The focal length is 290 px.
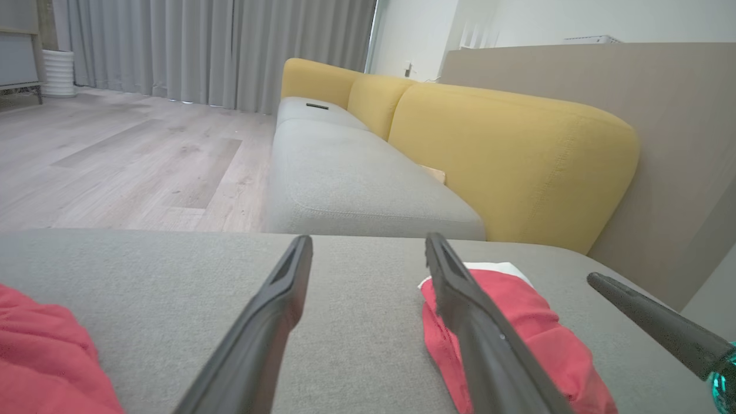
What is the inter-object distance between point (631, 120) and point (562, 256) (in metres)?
0.525

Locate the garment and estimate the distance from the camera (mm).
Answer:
[538,322], 266 mm

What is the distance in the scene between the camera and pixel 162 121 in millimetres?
2285

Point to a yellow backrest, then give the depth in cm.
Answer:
[507,164], 80.7 cm

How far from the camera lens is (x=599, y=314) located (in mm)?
394

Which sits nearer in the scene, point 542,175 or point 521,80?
point 542,175

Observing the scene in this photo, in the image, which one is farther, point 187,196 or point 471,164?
point 187,196

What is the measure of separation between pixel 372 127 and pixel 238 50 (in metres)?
2.257

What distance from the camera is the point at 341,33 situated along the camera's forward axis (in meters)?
3.386

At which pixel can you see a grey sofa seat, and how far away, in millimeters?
(355, 181), 757 millimeters

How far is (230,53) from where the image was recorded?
3162 millimetres

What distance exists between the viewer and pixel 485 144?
2.964ft

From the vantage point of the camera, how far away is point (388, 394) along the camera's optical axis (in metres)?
0.223

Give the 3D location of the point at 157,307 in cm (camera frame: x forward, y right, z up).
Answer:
(25.5, -19.4, -9.3)

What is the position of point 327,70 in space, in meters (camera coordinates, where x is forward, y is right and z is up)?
(2.690, -0.371, 1.259)

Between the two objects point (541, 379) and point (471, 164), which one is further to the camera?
point (471, 164)

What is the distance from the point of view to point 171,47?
2.993 m

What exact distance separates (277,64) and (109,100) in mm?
1681

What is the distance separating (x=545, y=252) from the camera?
23.21 inches

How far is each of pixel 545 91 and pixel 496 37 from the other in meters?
0.925
